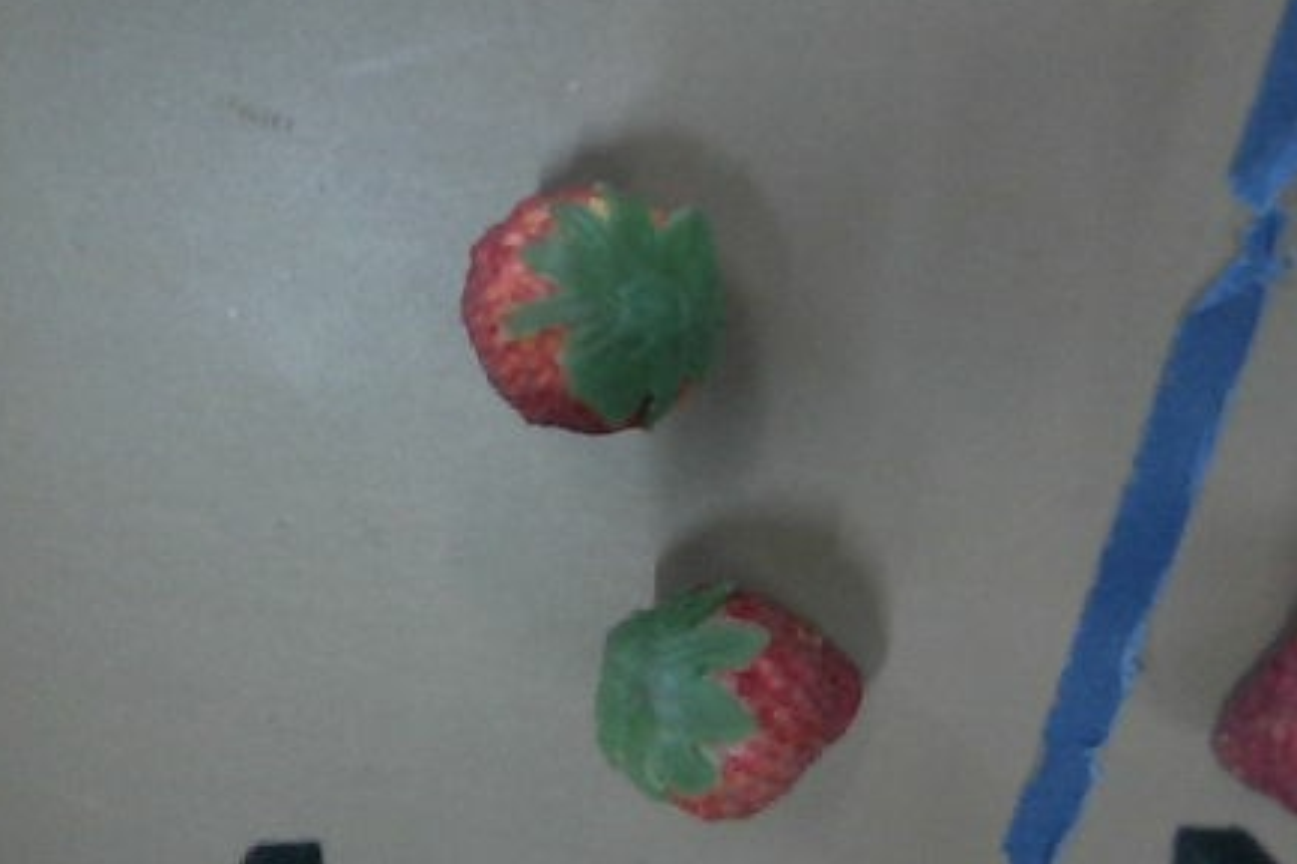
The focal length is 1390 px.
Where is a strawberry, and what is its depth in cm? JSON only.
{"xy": [727, 692], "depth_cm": 17.9}
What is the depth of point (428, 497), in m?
0.203
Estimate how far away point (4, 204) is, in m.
0.192
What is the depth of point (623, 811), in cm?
22.3
